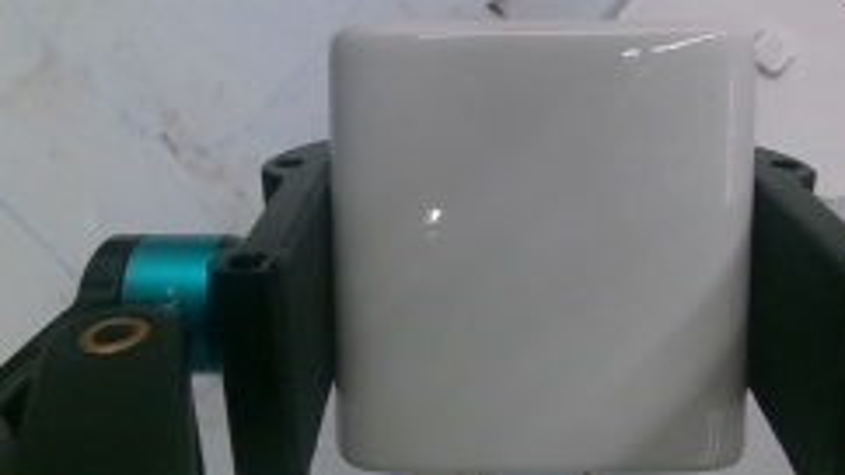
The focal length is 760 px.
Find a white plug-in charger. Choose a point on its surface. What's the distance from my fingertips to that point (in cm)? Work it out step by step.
Where the fingertips would meet: at (529, 235), depth ≈ 11.2 cm
White plug-in charger: at (546, 144), depth ≈ 8.6 cm
Ahead = object depth − fingertip depth = 8.6 − 11.2 = -2.6 cm
Right of the fingertips ≈ -0.1 cm
Down from the fingertips ≈ -1.2 cm
Straight-line distance = √(ahead² + right² + down²) = √((-2.6)² + (-0.1)² + (-1.2)²) = 2.9 cm
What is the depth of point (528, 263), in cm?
8.7
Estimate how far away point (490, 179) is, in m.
0.087
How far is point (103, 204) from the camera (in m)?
0.268
